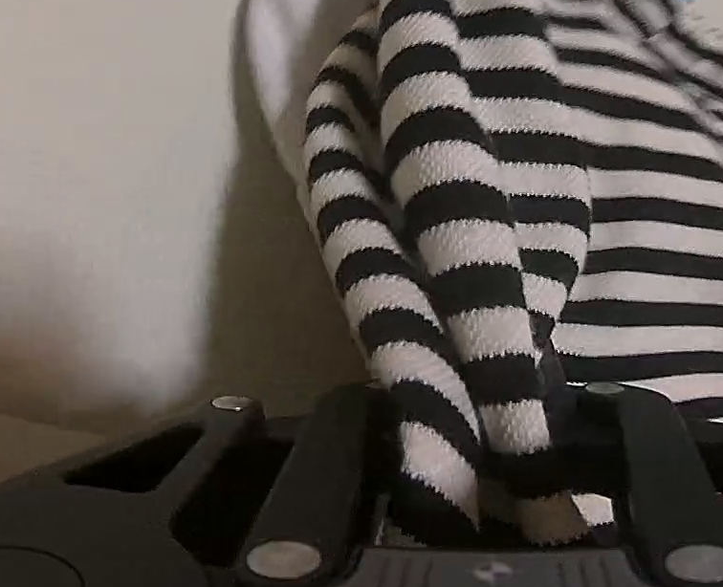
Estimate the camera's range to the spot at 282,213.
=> 0.21 m.
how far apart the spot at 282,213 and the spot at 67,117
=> 0.07 m.
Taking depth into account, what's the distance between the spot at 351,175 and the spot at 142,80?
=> 0.08 m.
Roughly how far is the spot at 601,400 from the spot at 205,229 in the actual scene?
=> 0.13 m.
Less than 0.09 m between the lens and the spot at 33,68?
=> No.
